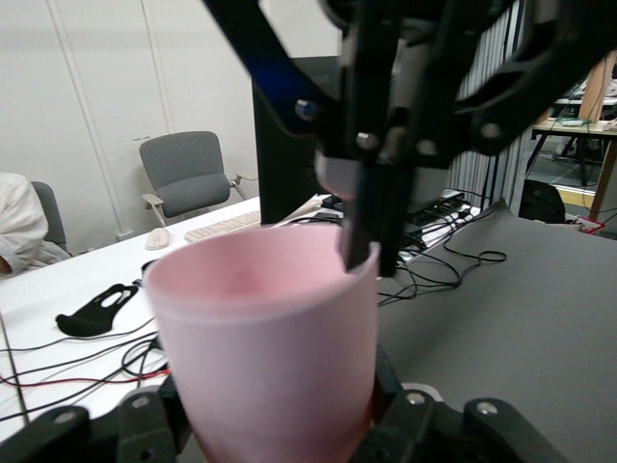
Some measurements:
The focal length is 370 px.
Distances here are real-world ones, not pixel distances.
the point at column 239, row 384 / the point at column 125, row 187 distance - 90.1 inches
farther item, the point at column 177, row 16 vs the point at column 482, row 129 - The point at column 177, row 16
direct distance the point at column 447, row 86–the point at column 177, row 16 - 94.2 inches
